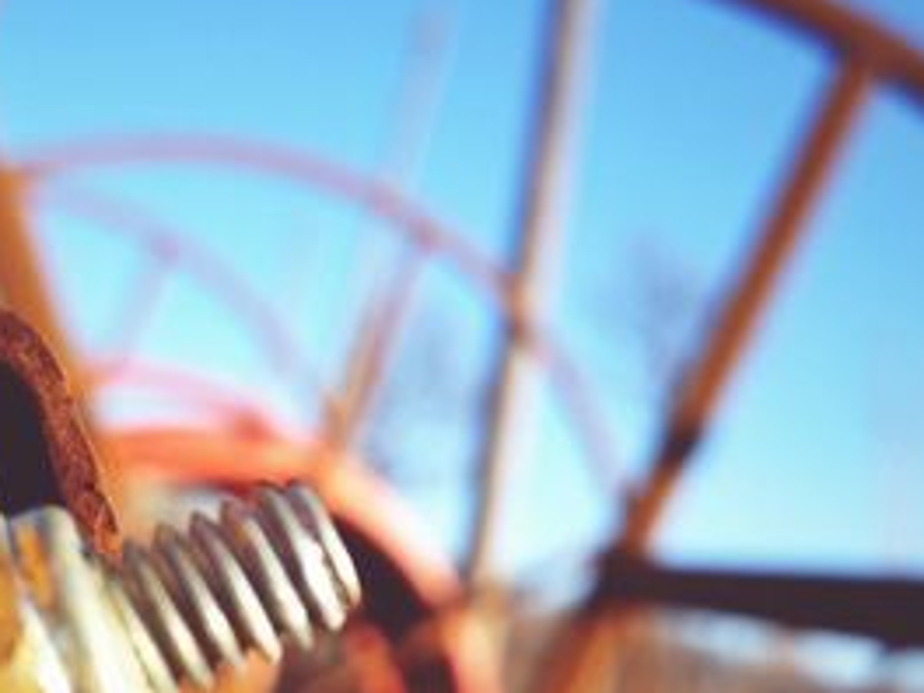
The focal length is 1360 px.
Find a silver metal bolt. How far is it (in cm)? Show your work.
Position in the image: (169, 617)
Edges: (40, 687), (334, 530)
Size in pixels = sqrt((334 - 40)^2 + (687 - 530)^2) = 333 px
True size: about 2.9 cm
Distance from the camera = focal length * true size / size in pixels = 1360 * 2.9 / 333 = 11.8 cm
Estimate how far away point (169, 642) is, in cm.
11.8
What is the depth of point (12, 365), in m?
0.122
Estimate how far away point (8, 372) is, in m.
0.123
